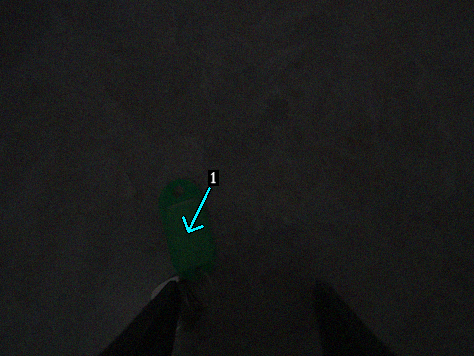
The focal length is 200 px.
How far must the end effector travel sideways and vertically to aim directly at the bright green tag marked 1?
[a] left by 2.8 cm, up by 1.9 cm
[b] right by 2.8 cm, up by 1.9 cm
a
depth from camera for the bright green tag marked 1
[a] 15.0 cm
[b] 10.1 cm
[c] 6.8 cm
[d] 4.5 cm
b
